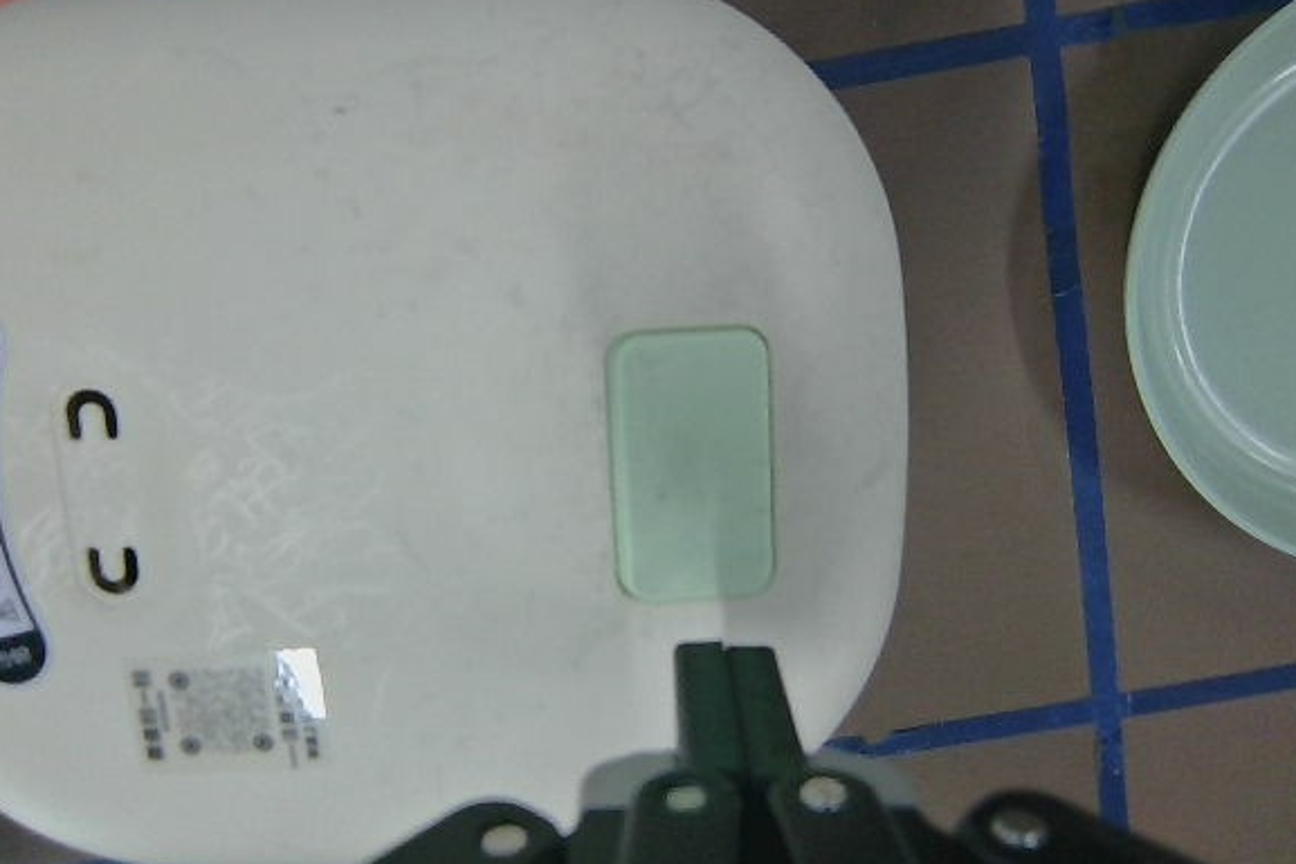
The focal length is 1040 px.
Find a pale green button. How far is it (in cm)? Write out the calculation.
Location: (690, 393)
Endpoints: (686, 331), (697, 598)
Size in the image = sqrt((697 - 686)^2 + (598 - 331)^2) = 267 px
True size ≈ 4.4 cm
Depth = focal length * true size / size in the image = 1040 * 4.4 / 267 = 17.1 cm
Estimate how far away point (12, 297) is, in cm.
16.0
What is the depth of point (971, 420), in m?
0.359
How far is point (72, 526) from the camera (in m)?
0.167
